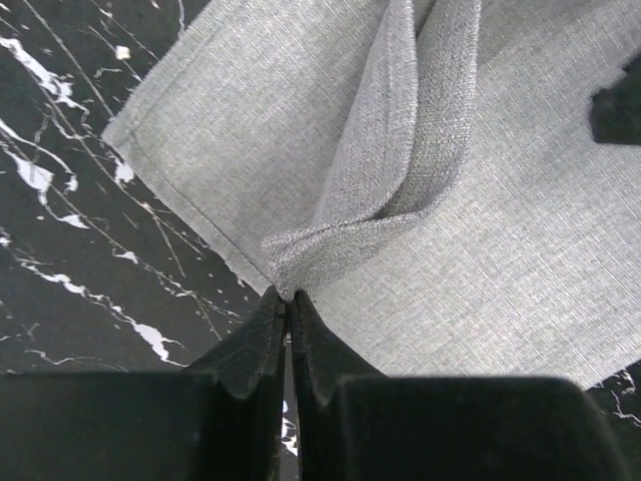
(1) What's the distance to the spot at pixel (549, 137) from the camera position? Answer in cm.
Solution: 20 cm
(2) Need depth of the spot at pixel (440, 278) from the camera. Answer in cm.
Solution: 23 cm
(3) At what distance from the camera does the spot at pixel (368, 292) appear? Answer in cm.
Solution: 23 cm
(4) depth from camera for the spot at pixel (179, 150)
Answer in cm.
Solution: 21 cm
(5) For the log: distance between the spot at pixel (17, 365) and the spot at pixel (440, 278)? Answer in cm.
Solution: 26 cm
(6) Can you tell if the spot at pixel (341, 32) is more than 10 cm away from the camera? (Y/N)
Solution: Y
